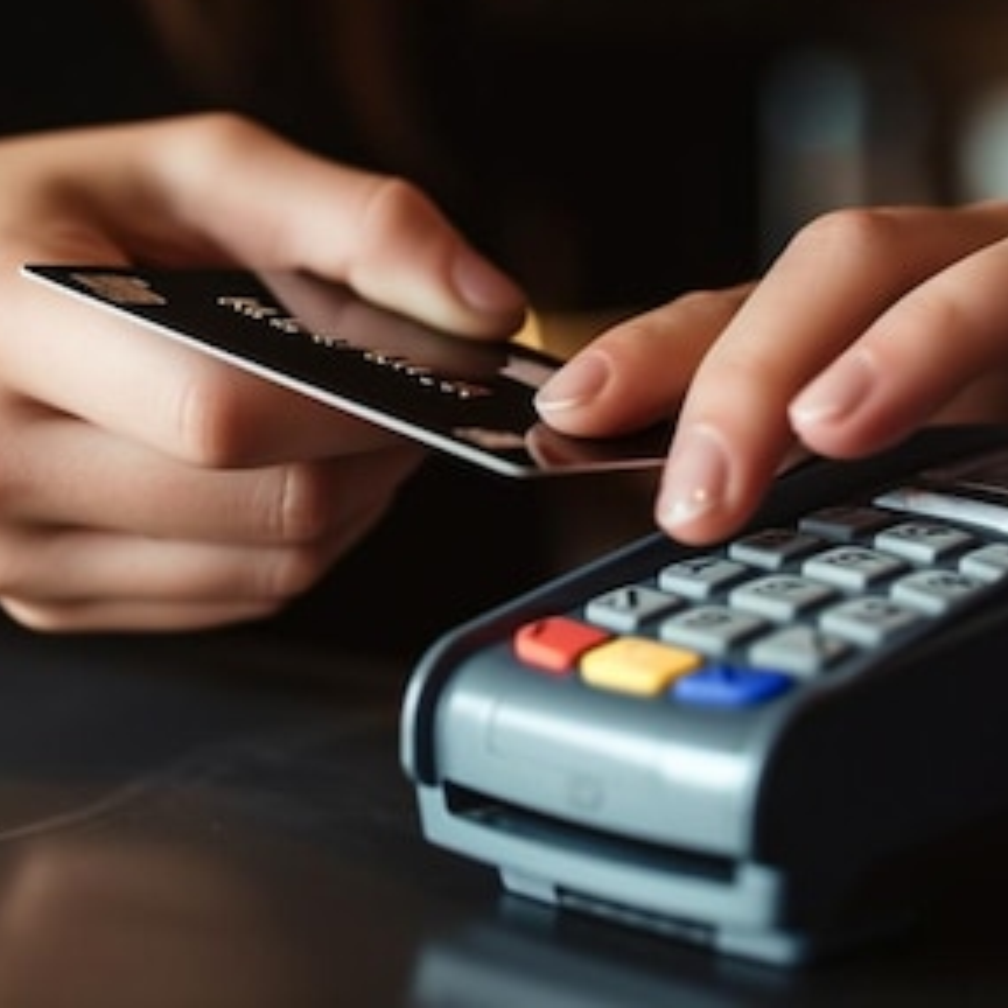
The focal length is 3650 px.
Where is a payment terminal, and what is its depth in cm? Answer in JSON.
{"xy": [939, 680], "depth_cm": 42.0}
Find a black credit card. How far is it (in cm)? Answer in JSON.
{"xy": [362, 358], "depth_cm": 48.5}
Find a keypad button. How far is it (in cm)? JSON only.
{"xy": [978, 512], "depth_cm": 46.1}
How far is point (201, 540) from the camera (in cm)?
54.1
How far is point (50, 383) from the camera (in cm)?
52.4
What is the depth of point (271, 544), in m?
0.54
